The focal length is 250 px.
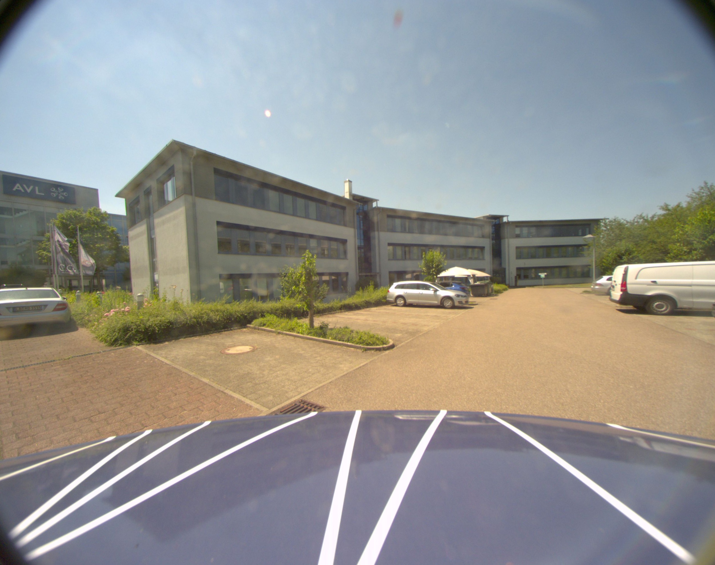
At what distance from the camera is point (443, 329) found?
843cm

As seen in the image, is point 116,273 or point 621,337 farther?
point 116,273

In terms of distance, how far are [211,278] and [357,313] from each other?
356 inches

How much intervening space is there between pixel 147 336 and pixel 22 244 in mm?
43318

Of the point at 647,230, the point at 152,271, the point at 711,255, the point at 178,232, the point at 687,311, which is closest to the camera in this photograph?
the point at 687,311

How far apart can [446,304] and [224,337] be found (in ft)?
33.3

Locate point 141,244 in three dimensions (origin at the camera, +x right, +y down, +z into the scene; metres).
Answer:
(-16.78, -3.19, 19.38)

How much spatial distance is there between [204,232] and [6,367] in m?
10.6

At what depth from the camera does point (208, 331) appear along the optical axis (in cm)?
752

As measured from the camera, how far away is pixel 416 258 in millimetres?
30857

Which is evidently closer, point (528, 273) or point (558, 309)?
point (558, 309)

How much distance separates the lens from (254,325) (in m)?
8.19

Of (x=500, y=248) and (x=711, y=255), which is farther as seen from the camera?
(x=500, y=248)

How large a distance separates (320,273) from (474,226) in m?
25.1

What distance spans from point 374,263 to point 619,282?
2043 cm

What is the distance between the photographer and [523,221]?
1488 inches

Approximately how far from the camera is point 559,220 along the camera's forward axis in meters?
37.7

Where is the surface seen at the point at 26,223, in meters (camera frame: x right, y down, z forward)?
(-41.68, -7.75, 31.43)

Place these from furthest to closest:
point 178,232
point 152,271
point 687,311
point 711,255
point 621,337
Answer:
point 152,271 → point 178,232 → point 711,255 → point 687,311 → point 621,337

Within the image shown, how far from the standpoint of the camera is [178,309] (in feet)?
24.7

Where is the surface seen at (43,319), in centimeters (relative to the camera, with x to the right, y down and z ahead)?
(-959, 103, 763)

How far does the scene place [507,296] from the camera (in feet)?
71.1

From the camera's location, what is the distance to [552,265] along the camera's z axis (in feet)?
127
